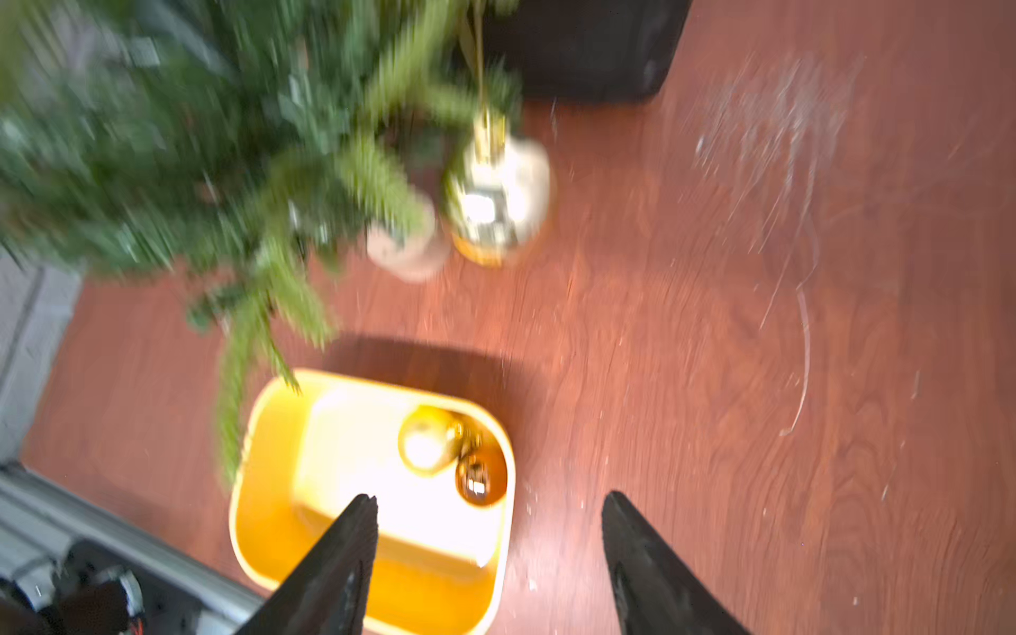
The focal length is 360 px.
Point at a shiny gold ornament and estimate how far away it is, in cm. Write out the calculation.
Pixel: (432, 433)
Opposite edges: (398, 434), (461, 449)
Size in the image = sqrt((461 - 398)^2 + (449 - 434)^2) = 65 px
True size: about 5.6 cm
Distance = focal length * true size / size in the image = 360 * 5.6 / 65 = 31.0 cm
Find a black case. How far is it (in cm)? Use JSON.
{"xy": [587, 49], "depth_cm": 29.6}
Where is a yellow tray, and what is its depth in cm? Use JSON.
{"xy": [323, 437], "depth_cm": 37.0}
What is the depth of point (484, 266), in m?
0.36
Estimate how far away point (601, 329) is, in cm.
32.7
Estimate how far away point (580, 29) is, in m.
0.28
